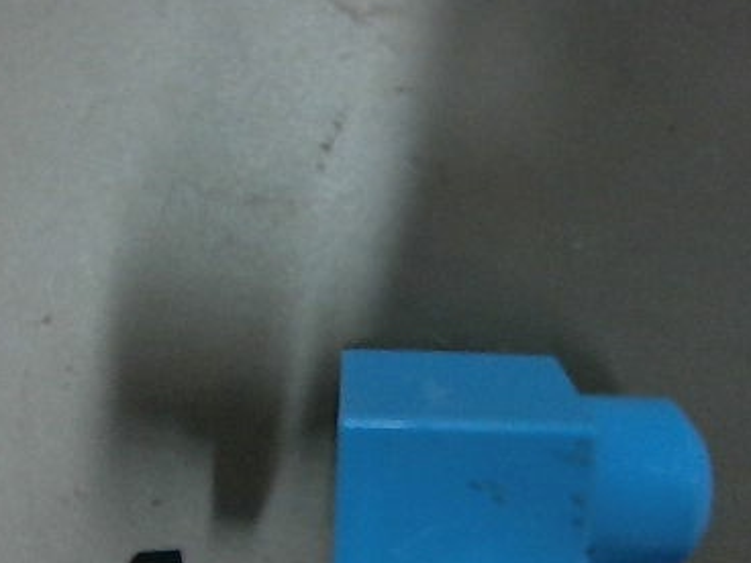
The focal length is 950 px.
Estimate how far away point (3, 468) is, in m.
0.17
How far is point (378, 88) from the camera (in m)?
0.16
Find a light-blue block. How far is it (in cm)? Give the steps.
Location: (511, 502)
Opposite edges: (334, 529), (697, 544)
Apparent size = √((697 - 334)² + (544 - 529)²) = 363 px
Actual size ≈ 5.5 cm
Depth = focal length · actual size / apparent size = 950 · 5.5 / 363 = 14.4 cm
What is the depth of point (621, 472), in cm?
13.9
